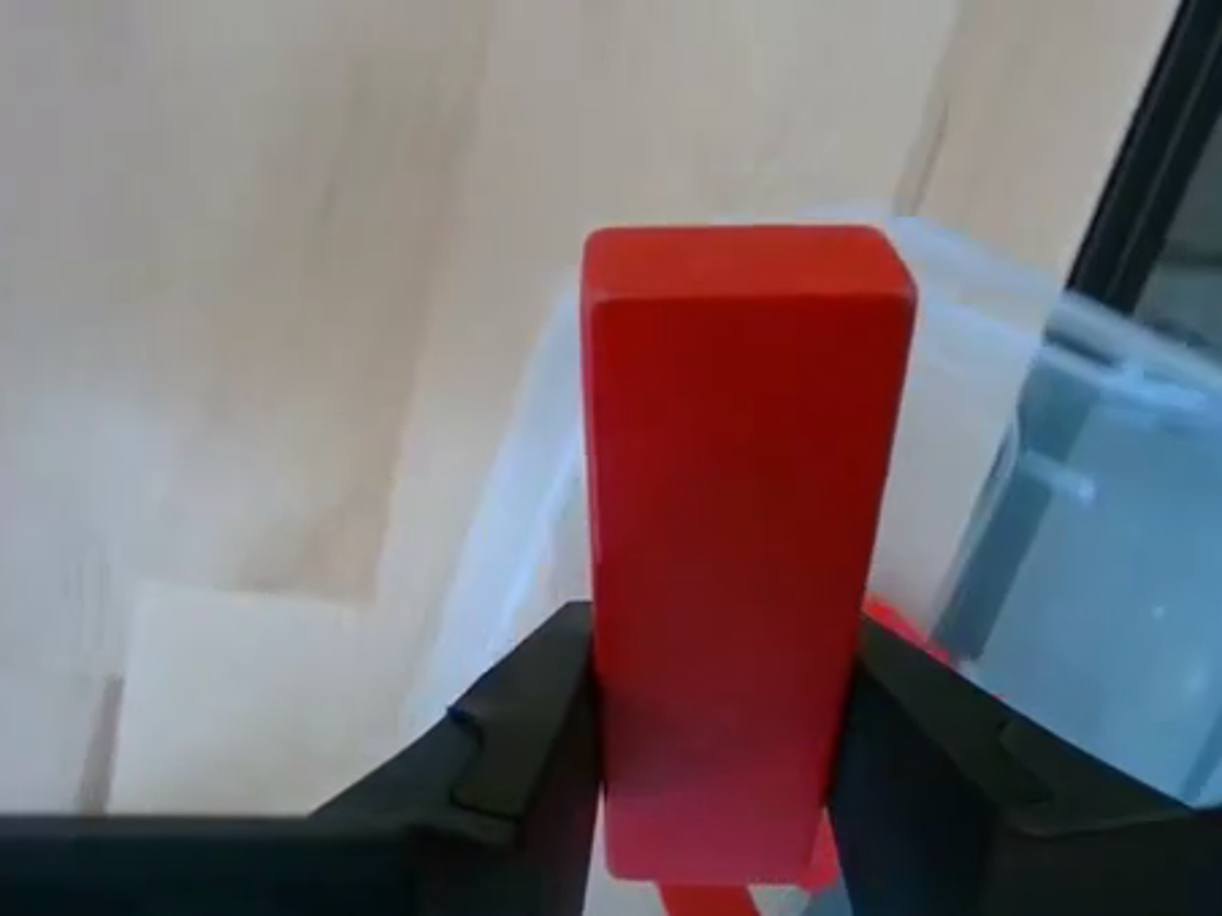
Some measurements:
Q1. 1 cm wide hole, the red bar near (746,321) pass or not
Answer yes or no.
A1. no

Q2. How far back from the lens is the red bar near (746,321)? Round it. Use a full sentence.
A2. The estimated depth of the red bar near (746,321) from the camera is 7 cm.

